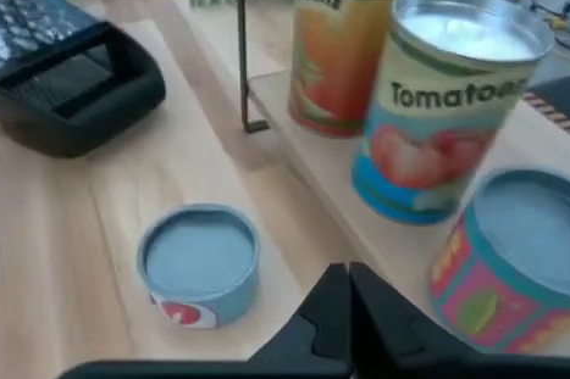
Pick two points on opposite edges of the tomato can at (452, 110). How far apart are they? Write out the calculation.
Actual span ~ 6.2 cm
Edge pixels: (378, 67), (495, 135)
Apparent span = sqrt((495 - 378)**2 + (135 - 67)**2) = 135 px
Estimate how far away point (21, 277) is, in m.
0.237
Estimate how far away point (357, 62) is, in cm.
22.0
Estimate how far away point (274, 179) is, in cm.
31.0
